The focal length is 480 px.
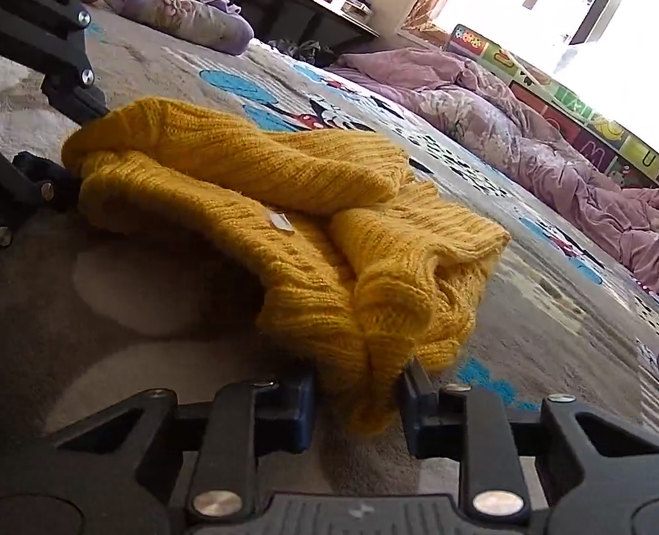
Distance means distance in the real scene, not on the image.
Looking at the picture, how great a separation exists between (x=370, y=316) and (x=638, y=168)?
184.1cm

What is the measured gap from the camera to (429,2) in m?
1.905

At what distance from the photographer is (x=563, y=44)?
5.562 ft

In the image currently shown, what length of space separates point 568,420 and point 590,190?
162.8 cm

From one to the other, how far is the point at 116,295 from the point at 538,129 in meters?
1.766

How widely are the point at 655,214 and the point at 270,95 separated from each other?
147.5 centimetres

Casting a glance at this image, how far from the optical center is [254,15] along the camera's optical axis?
222.2 centimetres

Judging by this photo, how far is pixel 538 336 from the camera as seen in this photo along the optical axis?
0.333 metres

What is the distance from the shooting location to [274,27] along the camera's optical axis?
232.6cm

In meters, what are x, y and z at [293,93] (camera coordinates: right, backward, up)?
(-0.054, -0.654, 0.250)

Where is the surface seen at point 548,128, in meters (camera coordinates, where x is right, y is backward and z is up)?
(0.820, -1.609, 0.522)

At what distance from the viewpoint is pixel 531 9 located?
5.699ft

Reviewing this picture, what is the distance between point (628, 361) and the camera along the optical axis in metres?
0.411

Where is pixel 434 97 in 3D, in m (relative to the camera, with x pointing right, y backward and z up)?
(0.360, -1.558, 0.590)

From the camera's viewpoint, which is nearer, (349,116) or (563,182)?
(349,116)

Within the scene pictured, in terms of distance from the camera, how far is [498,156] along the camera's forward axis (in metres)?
1.452

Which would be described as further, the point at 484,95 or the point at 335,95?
the point at 484,95

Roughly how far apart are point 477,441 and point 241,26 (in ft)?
2.365

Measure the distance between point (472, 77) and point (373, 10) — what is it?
28.03 inches

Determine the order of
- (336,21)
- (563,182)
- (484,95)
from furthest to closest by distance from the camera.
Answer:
(336,21) → (484,95) → (563,182)

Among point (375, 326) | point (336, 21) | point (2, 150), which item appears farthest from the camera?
point (336, 21)

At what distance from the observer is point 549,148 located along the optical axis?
5.037ft

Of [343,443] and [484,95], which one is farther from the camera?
[484,95]
